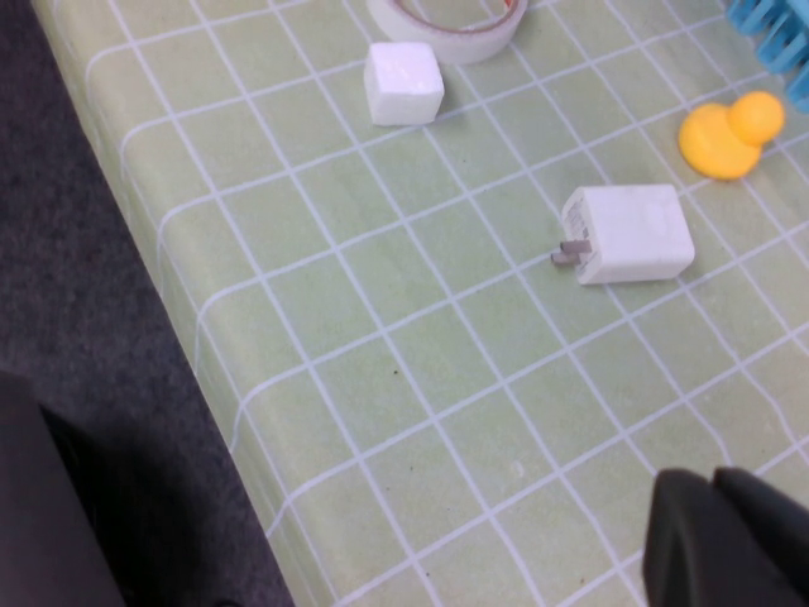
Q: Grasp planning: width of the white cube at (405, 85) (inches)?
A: 1.6 inches
